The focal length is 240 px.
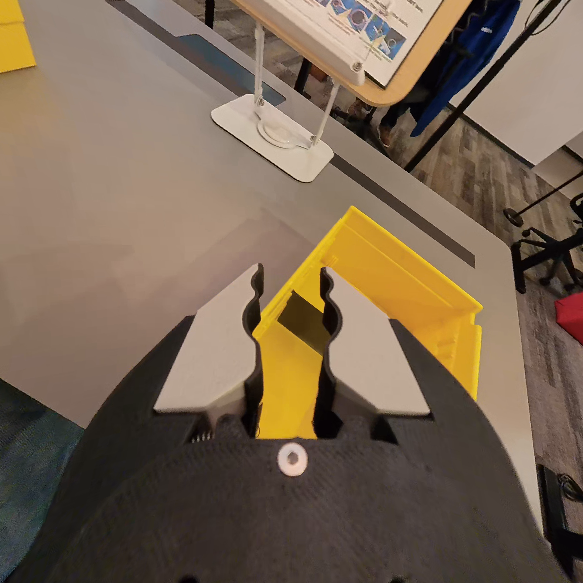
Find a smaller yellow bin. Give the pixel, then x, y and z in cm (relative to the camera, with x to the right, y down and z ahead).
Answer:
(394, 284), at (14.4, -1.0, 34.2)

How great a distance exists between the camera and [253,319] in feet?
0.34

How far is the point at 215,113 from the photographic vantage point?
45.8 cm

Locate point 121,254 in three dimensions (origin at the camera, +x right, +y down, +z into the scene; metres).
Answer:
(-0.197, -0.043, 0.283)

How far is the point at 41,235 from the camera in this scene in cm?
26.2

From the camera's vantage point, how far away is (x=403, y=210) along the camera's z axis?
548 millimetres

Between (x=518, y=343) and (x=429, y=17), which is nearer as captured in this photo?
(x=429, y=17)

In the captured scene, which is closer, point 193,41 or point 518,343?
point 518,343

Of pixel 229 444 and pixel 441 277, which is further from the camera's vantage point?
pixel 441 277

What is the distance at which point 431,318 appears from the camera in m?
0.35

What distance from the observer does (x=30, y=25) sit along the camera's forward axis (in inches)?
15.55

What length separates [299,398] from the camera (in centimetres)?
27.9

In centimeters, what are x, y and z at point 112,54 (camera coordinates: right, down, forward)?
(-31.8, -42.2, 43.5)

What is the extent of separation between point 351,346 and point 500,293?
632mm

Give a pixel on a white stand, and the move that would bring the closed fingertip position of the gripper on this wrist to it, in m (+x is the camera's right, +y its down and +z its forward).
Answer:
[274, 138], offset (-0.033, -0.284, 0.326)

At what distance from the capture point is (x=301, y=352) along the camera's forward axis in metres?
0.31

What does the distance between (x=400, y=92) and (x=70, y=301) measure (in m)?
0.49

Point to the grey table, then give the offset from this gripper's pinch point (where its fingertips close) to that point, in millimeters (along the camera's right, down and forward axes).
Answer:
[126,189], offset (-219, -121, 171)

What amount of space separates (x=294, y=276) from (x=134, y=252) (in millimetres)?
202

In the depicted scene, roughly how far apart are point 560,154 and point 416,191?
17.420ft
